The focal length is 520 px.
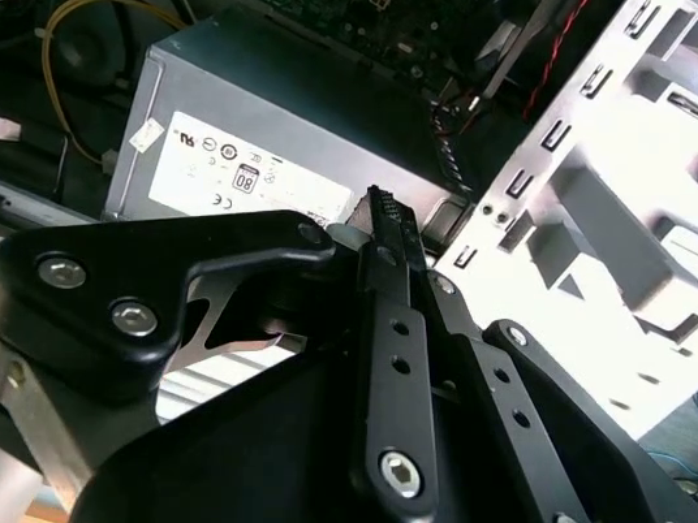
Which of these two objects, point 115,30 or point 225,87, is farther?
point 115,30

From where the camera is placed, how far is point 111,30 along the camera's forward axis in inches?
12.76

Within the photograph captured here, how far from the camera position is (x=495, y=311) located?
0.444 metres

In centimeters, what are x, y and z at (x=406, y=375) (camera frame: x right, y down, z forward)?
(0.9, 1.8, 8.3)

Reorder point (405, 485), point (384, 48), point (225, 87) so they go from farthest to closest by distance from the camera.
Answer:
1. point (384, 48)
2. point (225, 87)
3. point (405, 485)

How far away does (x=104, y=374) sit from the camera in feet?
0.231

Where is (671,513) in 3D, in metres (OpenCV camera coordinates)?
(0.050, 0.039, 0.081)

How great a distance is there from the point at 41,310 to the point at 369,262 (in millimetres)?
67

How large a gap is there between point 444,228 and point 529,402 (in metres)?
0.136

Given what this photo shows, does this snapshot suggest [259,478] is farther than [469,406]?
No

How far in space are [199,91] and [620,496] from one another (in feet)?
0.599

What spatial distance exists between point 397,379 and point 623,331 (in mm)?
439

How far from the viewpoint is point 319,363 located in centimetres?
8.9

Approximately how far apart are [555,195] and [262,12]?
23.9 centimetres

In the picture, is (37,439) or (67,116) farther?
(67,116)

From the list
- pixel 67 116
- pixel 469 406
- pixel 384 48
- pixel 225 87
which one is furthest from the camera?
pixel 384 48

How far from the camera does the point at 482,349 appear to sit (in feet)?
0.333

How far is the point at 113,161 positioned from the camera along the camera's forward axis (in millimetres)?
278

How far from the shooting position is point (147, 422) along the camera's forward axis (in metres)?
0.073

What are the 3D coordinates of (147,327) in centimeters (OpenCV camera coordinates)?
(-2.9, 1.0, 7.4)

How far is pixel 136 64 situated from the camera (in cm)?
33.5

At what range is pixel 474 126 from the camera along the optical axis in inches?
10.30
